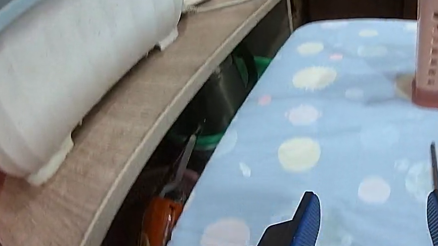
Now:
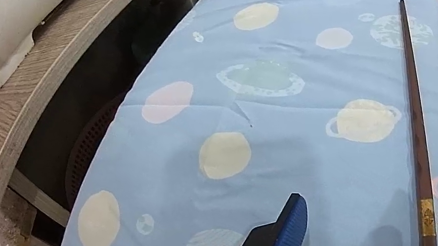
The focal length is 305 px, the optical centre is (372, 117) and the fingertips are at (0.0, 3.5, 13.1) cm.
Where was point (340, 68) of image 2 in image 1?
[381, 225]
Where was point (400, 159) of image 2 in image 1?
out of view
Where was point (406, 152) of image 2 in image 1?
out of view
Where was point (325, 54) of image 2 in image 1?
[367, 208]
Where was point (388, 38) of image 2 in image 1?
[421, 190]
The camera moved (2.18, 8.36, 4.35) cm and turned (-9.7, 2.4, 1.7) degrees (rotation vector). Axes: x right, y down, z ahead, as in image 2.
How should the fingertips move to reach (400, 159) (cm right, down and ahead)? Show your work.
Same point in image 1: out of view, so can't triangulate
Depth by eye ≈ 16.8 cm
Right of the camera = (x − centre x) × depth / focal length = (400 − 372) × 16.8 / 305 = 1.5 cm
Down from the camera = (y − centre y) × depth / focal length = (159 − 117) × 16.8 / 305 = 2.3 cm
Offset = (right, down, depth) − fingertips = (1.5, 2.3, 16.8) − (0.0, 3.5, 13.1) = (1.5, -1.2, 3.7) cm
Between the fingers? no
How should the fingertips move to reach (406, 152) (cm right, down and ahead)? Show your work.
Same point in image 1: out of view, so can't triangulate
Depth by eye ≈ 17.1 cm
Right of the camera = (x − centre x) × depth / focal length = (406 − 372) × 17.1 / 305 = 1.9 cm
Down from the camera = (y − centre y) × depth / focal length = (152 − 117) × 17.1 / 305 = 2.0 cm
Offset = (right, down, depth) − fingertips = (1.9, 2.0, 17.1) − (0.0, 3.5, 13.1) = (1.9, -1.5, 4.0) cm
Between the fingers? no
